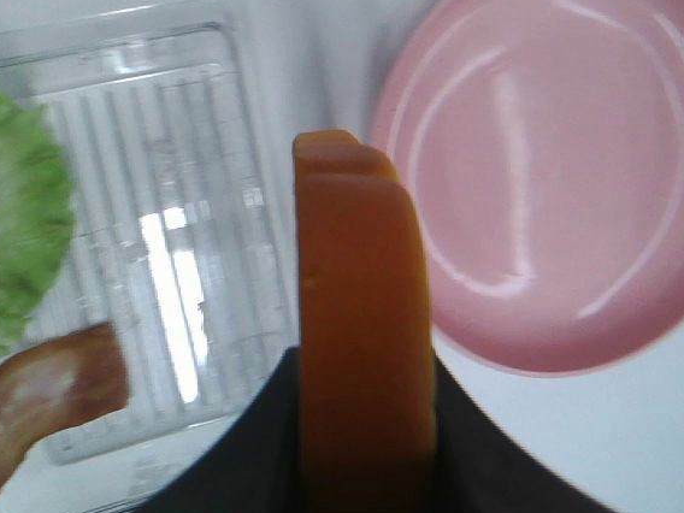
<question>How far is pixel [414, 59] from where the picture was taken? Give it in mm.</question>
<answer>275 mm</answer>
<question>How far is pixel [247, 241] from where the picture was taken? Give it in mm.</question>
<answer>296 mm</answer>
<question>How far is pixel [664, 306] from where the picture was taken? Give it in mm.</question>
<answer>318 mm</answer>
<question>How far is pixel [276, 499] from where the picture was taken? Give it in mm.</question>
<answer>74 mm</answer>
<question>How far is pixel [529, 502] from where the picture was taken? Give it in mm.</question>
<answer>68 mm</answer>
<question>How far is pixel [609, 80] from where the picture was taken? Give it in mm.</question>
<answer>306 mm</answer>
